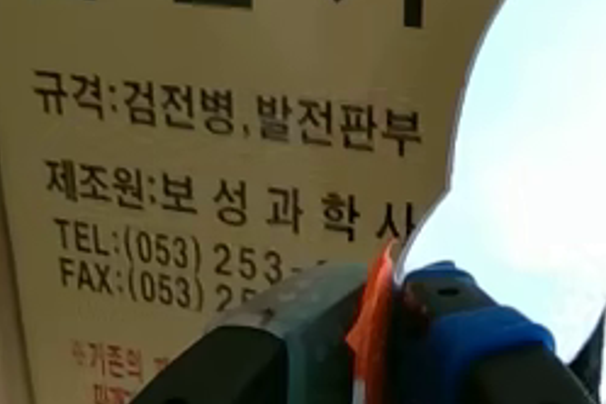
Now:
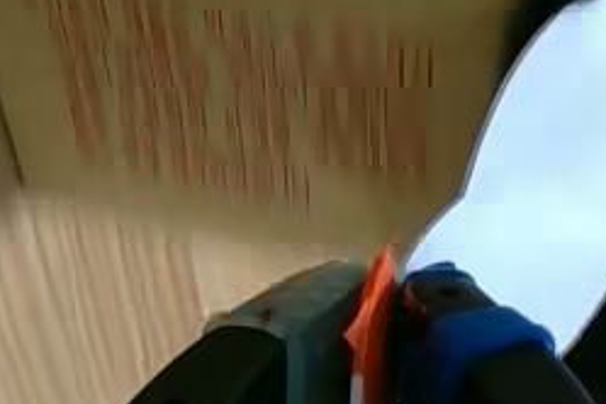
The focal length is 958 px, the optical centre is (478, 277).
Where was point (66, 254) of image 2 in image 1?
out of view
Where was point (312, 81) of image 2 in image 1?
out of view
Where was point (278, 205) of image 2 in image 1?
out of view
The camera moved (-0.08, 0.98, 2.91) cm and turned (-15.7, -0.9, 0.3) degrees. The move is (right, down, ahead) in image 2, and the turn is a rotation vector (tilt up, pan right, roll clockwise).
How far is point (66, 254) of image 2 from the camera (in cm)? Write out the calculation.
Same point in image 1: out of view, so can't triangulate
Depth ≈ 21.1 cm
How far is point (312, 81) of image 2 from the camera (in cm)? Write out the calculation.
Same point in image 1: out of view, so can't triangulate
Depth ≈ 15.3 cm
